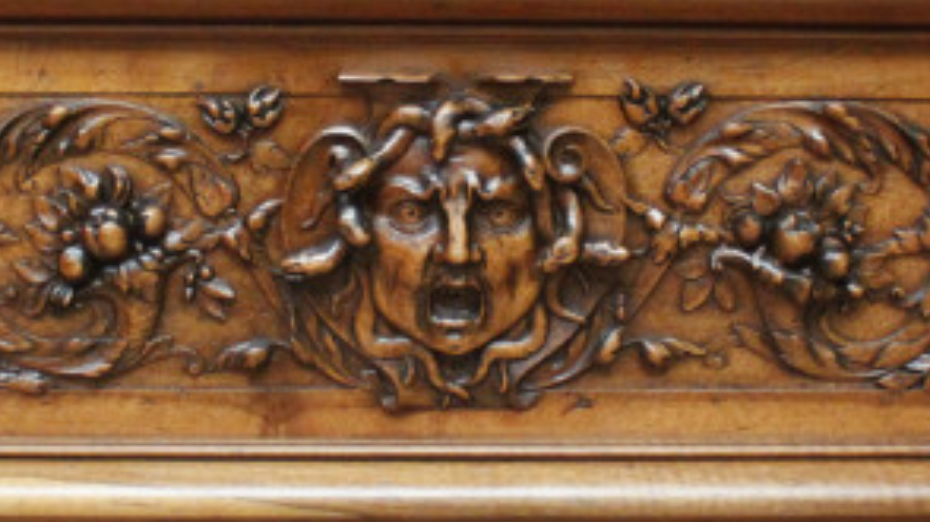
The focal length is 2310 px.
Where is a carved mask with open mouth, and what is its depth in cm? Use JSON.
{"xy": [453, 248], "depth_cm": 113.2}
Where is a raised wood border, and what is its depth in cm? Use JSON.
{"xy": [409, 495], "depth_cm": 115.1}
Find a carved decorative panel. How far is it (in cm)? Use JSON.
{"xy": [444, 238], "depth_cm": 113.7}
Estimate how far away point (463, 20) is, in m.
1.13
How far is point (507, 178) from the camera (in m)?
1.14
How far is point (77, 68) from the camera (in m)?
1.14
